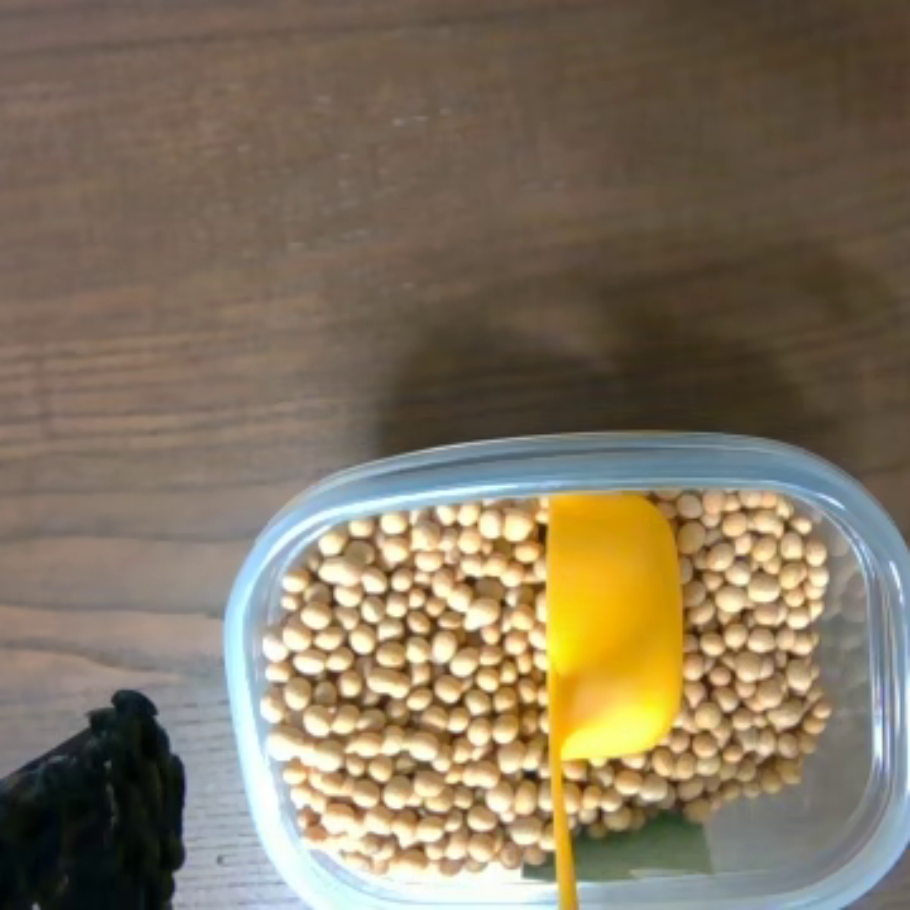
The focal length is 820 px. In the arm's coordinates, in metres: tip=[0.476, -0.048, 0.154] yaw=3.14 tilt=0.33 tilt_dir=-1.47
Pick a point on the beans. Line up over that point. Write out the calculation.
Beans: at (410, 661)
Spot straight below the gripper: (570, 555)
Offset right in the picture ≈ -0.039 m
Offset up in the picture ≈ -0.027 m
Picture right, in the arm's axes = (cos(yaw), sin(yaw)) = (cos(3.14), sin(3.14)) = (-1.000, 0.002)
Picture up, in the arm's axes = (-sin(yaw), cos(yaw)) = (-0.002, -1.000)
Move = offset right × picture right + offset up × picture up = -0.039 × (-1.000, 0.002) + (-0.027) × (-0.002, -1.000) = (0.039, 0.027) m
New position = tip + move = (0.476, -0.048) + (0.039, 0.027) = (0.515, -0.021) m
Distance to move = √(0.039² + 0.027²) = 0.047 m
Already lined up (within 0.02 m)? 0.047 ≥ 0.02, so no
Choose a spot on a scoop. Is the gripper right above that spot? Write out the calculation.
Scoop: at (612, 620)
Spot straight below the gripper: (570, 555)
Offset right in the picture ≈ 0.010 m
Offset up in the picture ≈ -0.016 m
Picture right, in the arm's axes = (cos(yaw), sin(yaw)) = (cos(3.14), sin(3.14)) = (-1.000, 0.002)
Picture up, in the arm's axes = (-sin(yaw), cos(yaw)) = (-0.002, -1.000)
Move = offset right × picture right + offset up × picture up = 0.010 × (-1.000, 0.002) + (-0.016) × (-0.002, -1.000) = (-0.010, 0.016) m
New position = tip + move = (0.476, -0.048) + (-0.010, 0.016) = (0.466, -0.032) m
Distance to move = √((-0.010)² + 0.016²) = 0.019 m
Lined up (within 0.02 m)? 0.019 < 0.02, so yes
